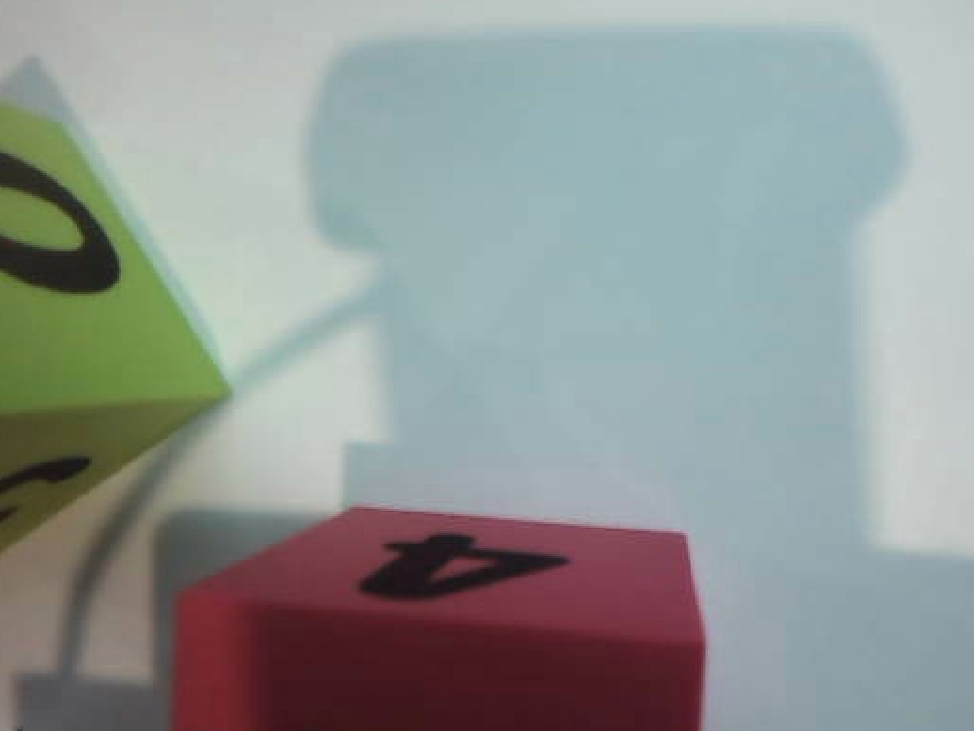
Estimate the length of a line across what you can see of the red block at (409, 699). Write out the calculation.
True span ≈ 4.8 cm
Endpoints: (174, 699), (699, 699)
Apparent span = 699 − 174 = 525 px
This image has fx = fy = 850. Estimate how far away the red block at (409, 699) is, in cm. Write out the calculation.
Depth = focal length × true span ÷ apparent span = 850 × 4.8 ÷ 525 = 7.8 cm
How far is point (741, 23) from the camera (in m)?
0.114
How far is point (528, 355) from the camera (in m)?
0.122
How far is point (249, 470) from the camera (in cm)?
13.1
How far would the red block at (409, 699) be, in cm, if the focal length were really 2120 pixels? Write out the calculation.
Depth = focal length × true span ÷ apparent span = 2120 × 4.8 ÷ 525 = 19.4 cm
